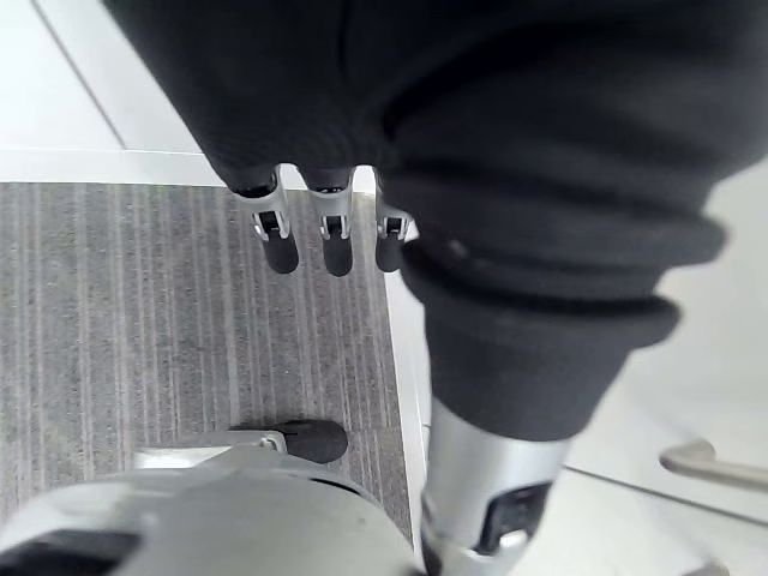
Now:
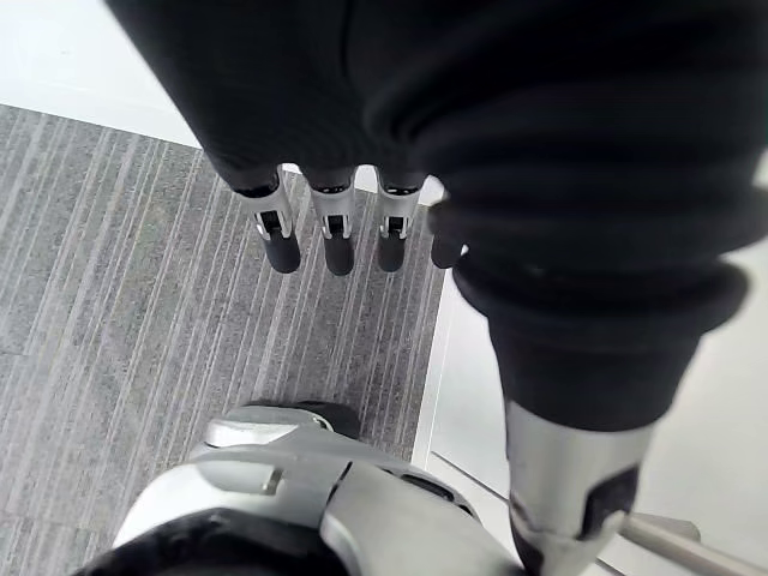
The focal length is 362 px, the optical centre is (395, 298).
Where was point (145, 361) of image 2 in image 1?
[100, 433]
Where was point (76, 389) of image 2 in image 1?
[29, 487]
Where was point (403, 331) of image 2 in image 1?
[361, 320]
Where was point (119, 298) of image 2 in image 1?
[42, 376]
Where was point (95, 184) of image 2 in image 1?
out of view
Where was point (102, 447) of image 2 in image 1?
hidden
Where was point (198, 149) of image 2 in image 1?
[79, 186]
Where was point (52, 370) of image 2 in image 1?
out of view
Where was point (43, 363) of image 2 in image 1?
out of view
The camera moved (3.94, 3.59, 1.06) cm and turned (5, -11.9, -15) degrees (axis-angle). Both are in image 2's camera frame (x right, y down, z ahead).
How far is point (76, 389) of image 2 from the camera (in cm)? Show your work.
Match in image 1: (29, 487)
Lens distortion: too large to triangulate
Depth ≈ 51.0 cm
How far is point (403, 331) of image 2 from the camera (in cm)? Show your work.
Match in image 1: (361, 320)
Lens distortion: small
Corrected for the turn = (361, 320) rotated by (-5, 11.9, 15) degrees = (427, 352)
Parallax in x = 427 − 403 = 24 px
Pixels from centre = 427 − 395 = 32 px
Depth = (focal length × move right − pixels from centre × move ahead) ÷ parallax = (362 × 3.94 − 32 × 1.06) ÷ 24 = (1426.28 − 33.92) ÷ 24 = 1392.36 ÷ 24 = 58.0 cm
